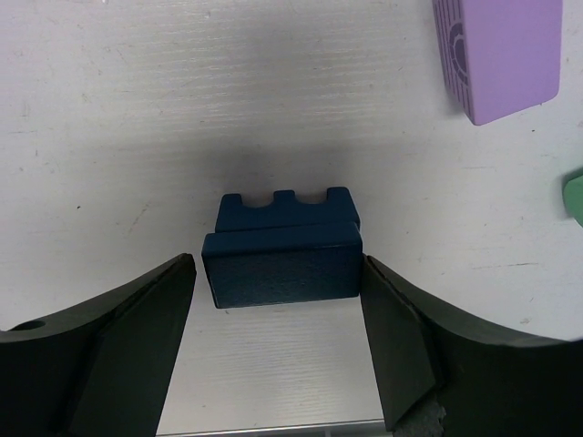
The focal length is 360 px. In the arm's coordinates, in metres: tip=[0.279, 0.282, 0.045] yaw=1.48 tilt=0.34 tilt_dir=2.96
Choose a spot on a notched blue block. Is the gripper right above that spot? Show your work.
Notched blue block: at (288, 250)
Going straight down, the gripper lands at: (276, 263)
Gap right in the image ≈ 0.005 m
Gap up in the image ≈ 0.014 m
Image right, in the arm's axes = (cos(yaw), sin(yaw)) = (cos(1.48), sin(1.48)) = (0.091, 0.996)
Image up, in the arm's axes = (-sin(yaw), cos(yaw)) = (-0.996, 0.091)
Move = gap right × image right + gap up × image up = 0.005 × (0.091, 0.996) + 0.014 × (-0.996, 0.091) = (-0.013, 0.006) m
Target = tip + move = (0.279, 0.282) + (-0.013, 0.006) = (0.266, 0.288) m
Length of the move = √((-0.013)² + 0.006²) = 0.014 m
Lined up (within 0.02 m)? 0.014 < 0.02, so yes
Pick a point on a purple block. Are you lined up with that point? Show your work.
Purple block: at (498, 45)
Going straight down, the gripper lands at: (276, 263)
Gap right in the image ≈ 0.073 m
Gap up in the image ≈ 0.083 m
Image right, in the arm's axes = (cos(yaw), sin(yaw)) = (cos(1.48), sin(1.48)) = (0.091, 0.996)
Image up, in the arm's axes = (-sin(yaw), cos(yaw)) = (-0.996, 0.091)
Move = gap right × image right + gap up × image up = 0.073 × (0.091, 0.996) + 0.083 × (-0.996, 0.091) = (-0.076, 0.080) m
Target = tip + move = (0.279, 0.282) + (-0.076, 0.080) = (0.203, 0.362) m
Length of the move = √((-0.076)² + 0.080²) = 0.110 m
Lined up (within 0.02 m)? 0.110 ≥ 0.02, so no
